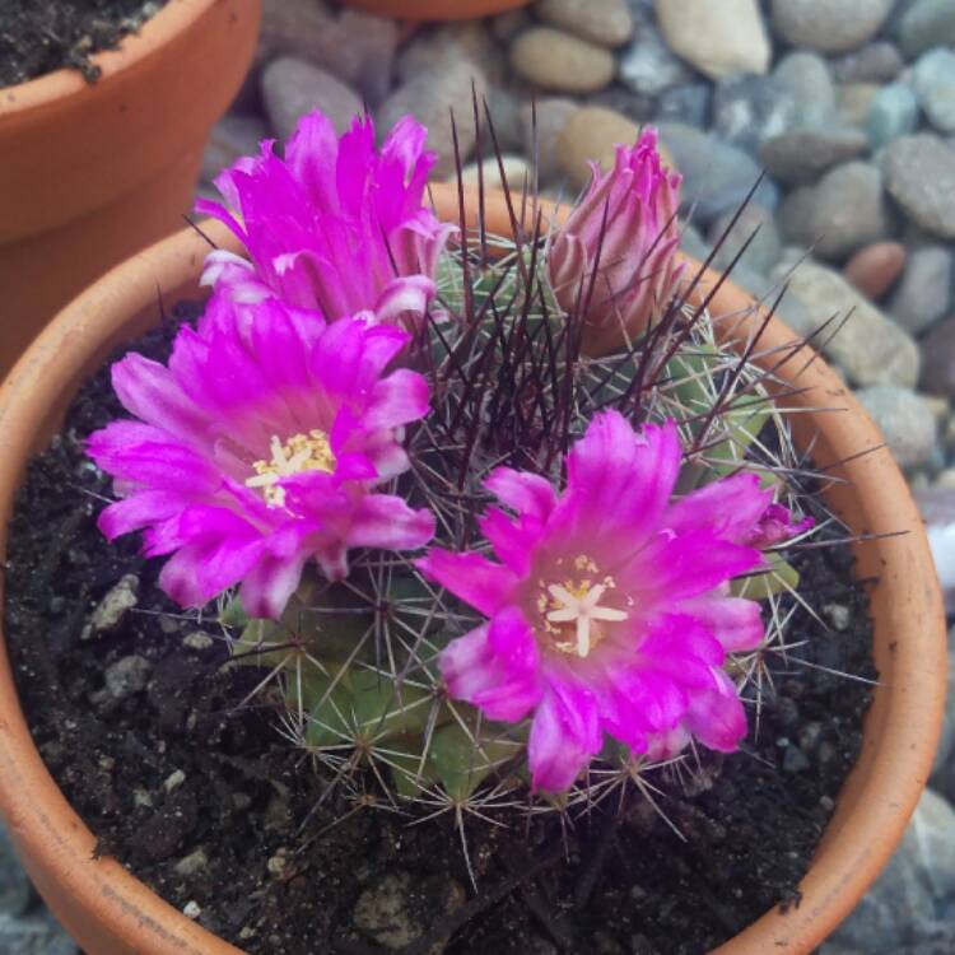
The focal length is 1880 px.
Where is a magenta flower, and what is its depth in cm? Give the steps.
Pixel: (608, 602)
Edge pixels: (534, 783), (674, 424)
Apparent size = √((674 − 534)² + (783 − 424)²) = 385 px
True size ≈ 3.8 cm
Depth = focal length × true size ÷ apparent size = 1880 × 3.8 ÷ 385 = 18.6 cm
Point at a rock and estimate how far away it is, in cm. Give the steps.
Pixel: (861, 330)
Edge pixels: (783, 260), (913, 386)
Apparent size = √((913 − 783)² + (386 − 260)²) = 181 px
True size ≈ 3.9 cm
Depth = focal length × true size ÷ apparent size = 1880 × 3.9 ÷ 181 = 40.5 cm
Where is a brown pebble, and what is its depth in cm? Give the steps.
Pixel: (876, 268)
Edge pixels: (855, 285), (903, 246)
Apparent size = √((903 − 855)² + (285 − 246)²) = 62 px
True size ≈ 1.4 cm
Depth = focal length × true size ÷ apparent size = 1880 × 1.4 ÷ 62 = 42.5 cm
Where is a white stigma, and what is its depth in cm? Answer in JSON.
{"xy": [581, 611], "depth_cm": 18.9}
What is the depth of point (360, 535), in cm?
18.3
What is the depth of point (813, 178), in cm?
43.8
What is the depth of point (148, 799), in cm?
23.5
